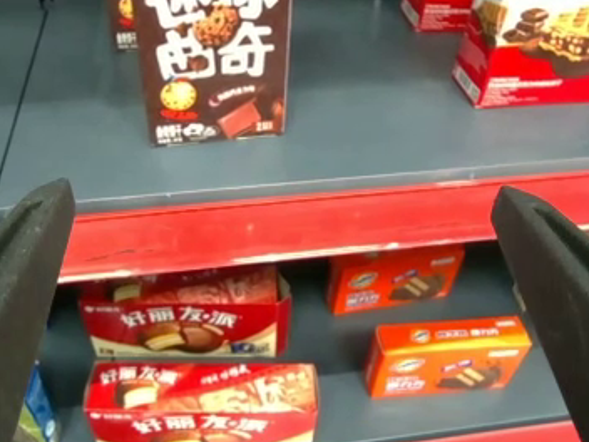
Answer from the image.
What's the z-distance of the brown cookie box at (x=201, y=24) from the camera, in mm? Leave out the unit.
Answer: 305
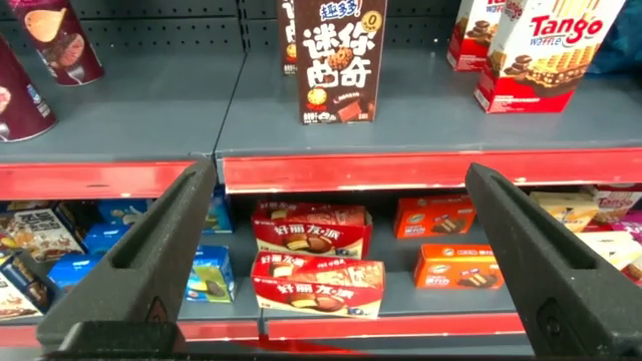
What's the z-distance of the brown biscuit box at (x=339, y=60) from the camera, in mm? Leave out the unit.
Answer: 347
